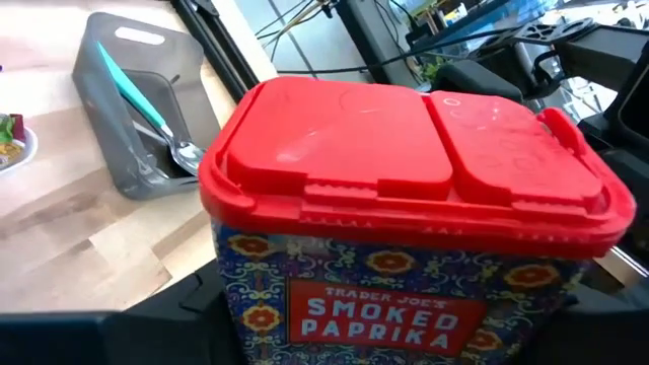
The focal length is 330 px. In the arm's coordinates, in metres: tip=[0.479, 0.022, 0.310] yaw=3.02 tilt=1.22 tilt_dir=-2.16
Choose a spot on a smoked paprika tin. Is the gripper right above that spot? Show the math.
Smoked paprika tin: at (407, 203)
Spot straight below the gripper: (40, 353)
Gap right in the picture ≈ -0.044 m, ignoring height (the point only appears right of the landing spot because of the viewpoint)
Gap up in the picture ≈ -0.024 m, ignoring height (the point only appears above the landing spot because of the viewpoint)
Picture right, in the arm's axes = (cos(yaw), sin(yaw)) = (cos(3.02), sin(3.02)) = (-0.993, 0.121)
Picture up, in the arm's axes = (-sin(yaw), cos(yaw)) = (-0.121, -0.993)
Move = gap right × picture right + gap up × picture up = -0.044 × (-0.993, 0.121) + (-0.024) × (-0.121, -0.993) = (0.047, 0.019) m
Target = tip + move = (0.479, 0.022) + (0.047, 0.019) = (0.526, 0.041) m
Length of the move = √(0.047² + 0.019²) = 0.051 m
Lined up (within 0.02 m)? 0.051 ≥ 0.02, so no
